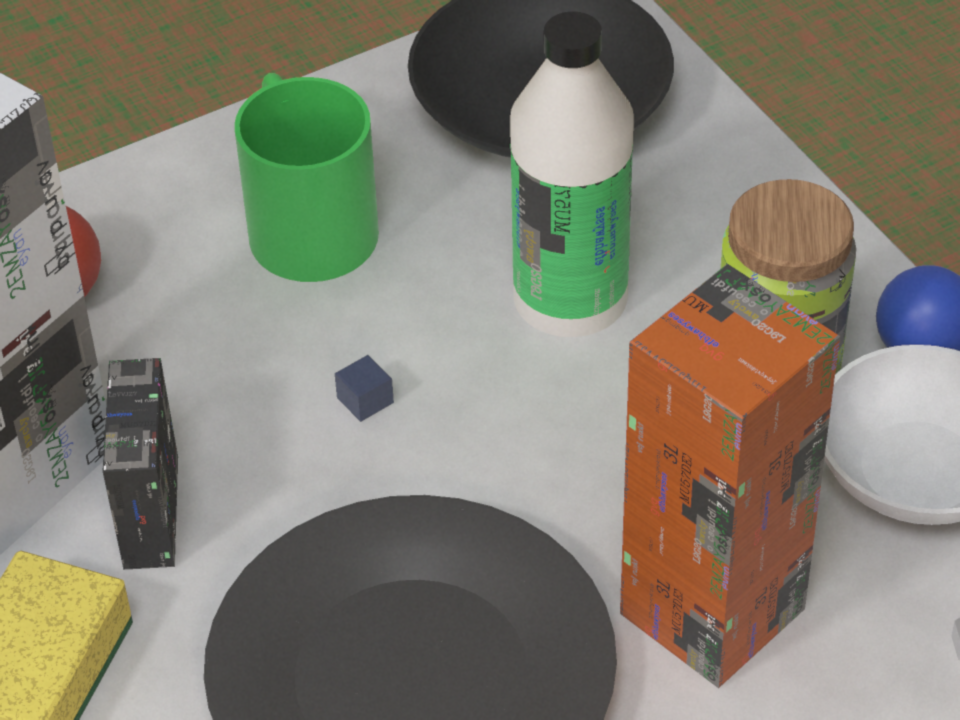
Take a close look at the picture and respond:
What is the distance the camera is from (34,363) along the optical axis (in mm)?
1252

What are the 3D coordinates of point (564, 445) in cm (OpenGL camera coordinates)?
(4.6, -4.7, -134.8)

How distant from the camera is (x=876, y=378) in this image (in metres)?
1.35

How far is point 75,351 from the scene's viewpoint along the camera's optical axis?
1277 mm

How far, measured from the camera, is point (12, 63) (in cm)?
291.3

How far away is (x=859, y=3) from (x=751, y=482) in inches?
75.36

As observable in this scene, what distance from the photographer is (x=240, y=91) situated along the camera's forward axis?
2871mm

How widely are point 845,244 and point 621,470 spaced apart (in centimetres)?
17.7

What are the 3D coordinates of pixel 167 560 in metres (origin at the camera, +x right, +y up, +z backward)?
(-0.164, -0.105, -1.293)

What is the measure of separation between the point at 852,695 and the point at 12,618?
1.383 ft

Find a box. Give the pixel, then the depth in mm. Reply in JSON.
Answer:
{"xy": [723, 471], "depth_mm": 1120}

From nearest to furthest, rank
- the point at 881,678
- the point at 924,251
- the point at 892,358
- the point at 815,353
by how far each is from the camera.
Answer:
the point at 815,353 < the point at 881,678 < the point at 892,358 < the point at 924,251

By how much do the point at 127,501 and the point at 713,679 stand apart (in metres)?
0.31

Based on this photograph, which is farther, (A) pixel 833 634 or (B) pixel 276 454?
(B) pixel 276 454

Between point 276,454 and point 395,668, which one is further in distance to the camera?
point 276,454

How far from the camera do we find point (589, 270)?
136.3 centimetres

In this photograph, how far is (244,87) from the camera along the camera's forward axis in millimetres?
2876

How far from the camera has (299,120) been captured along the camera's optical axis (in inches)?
56.68

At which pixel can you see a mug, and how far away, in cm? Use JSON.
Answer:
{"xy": [307, 201], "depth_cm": 138.7}
